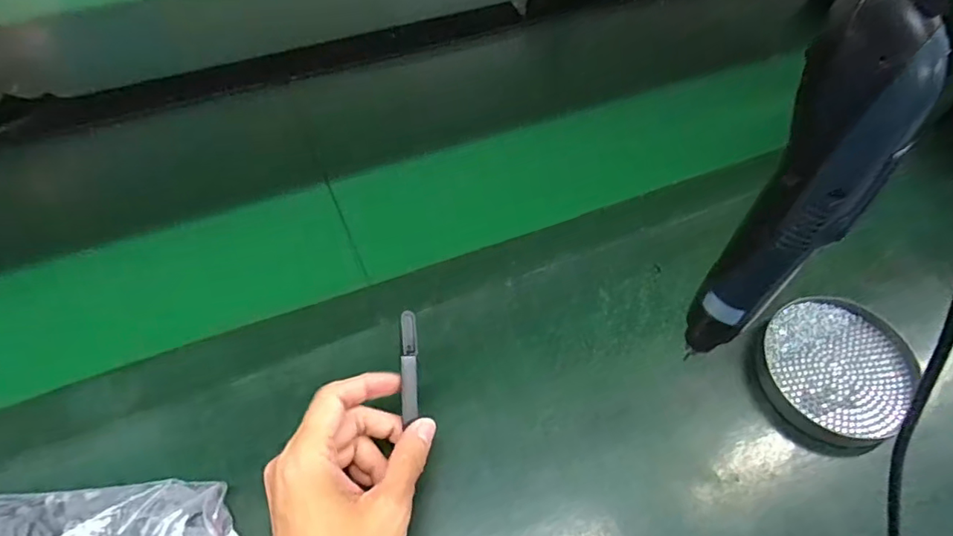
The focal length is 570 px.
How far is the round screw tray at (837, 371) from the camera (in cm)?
42.5
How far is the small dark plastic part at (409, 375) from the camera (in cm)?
36.0
